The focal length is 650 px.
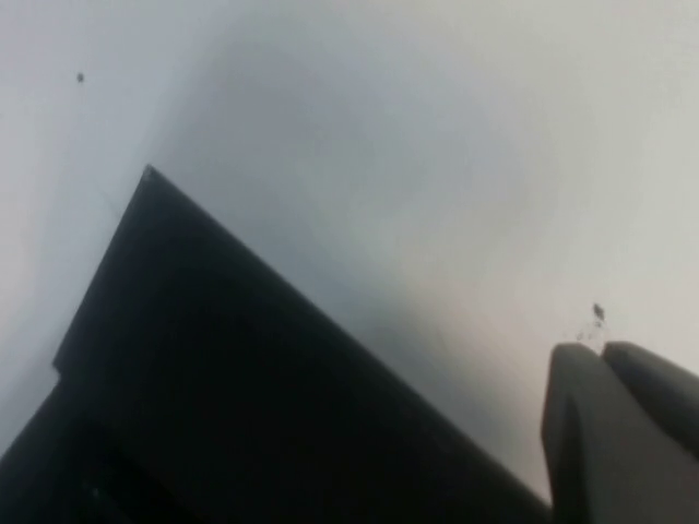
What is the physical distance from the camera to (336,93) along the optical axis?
21.1cm

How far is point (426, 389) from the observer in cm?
19.7

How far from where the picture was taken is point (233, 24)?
0.719ft

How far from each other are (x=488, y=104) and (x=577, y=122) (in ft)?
0.087

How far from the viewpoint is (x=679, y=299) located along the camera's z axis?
0.187 m

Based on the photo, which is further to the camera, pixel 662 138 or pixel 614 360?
pixel 662 138

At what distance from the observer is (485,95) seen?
203 millimetres

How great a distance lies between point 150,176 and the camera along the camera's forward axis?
219 millimetres

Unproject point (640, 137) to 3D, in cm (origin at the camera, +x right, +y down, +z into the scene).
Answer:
(8.8, -3.9, 19.4)

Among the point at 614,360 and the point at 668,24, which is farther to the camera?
the point at 668,24

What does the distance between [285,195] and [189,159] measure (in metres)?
0.035

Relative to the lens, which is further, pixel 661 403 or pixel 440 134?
pixel 440 134

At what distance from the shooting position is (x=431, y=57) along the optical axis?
0.207 metres

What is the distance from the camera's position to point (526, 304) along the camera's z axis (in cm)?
19.5

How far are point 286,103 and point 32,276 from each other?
10.4 cm

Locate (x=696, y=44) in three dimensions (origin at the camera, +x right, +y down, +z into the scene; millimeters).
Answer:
(104, -66, 194)

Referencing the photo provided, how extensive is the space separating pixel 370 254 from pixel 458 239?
0.089 ft
